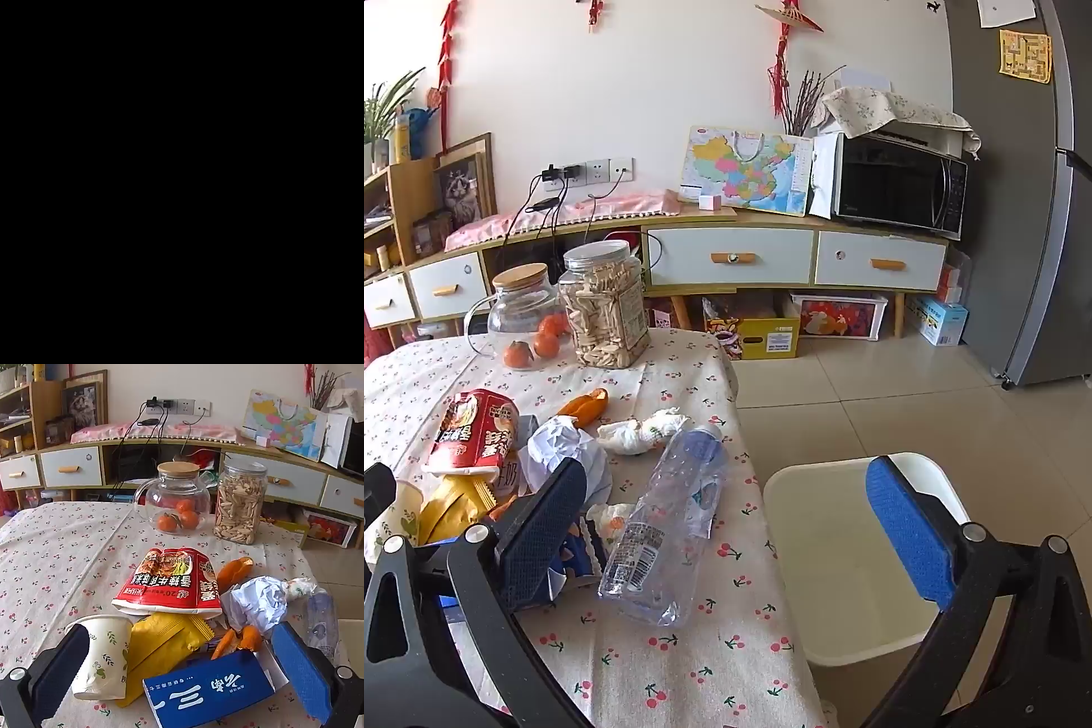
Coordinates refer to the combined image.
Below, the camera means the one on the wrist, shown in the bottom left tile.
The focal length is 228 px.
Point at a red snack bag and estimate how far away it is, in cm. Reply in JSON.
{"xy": [171, 582], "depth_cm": 25.4}
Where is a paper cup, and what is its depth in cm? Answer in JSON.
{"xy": [105, 658], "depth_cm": 18.9}
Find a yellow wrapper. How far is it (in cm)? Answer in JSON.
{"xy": [164, 643], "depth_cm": 22.6}
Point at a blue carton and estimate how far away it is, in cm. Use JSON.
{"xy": [208, 691], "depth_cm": 16.9}
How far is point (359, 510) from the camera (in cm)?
85.9
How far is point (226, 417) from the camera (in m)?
0.970
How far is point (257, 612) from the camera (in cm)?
25.1
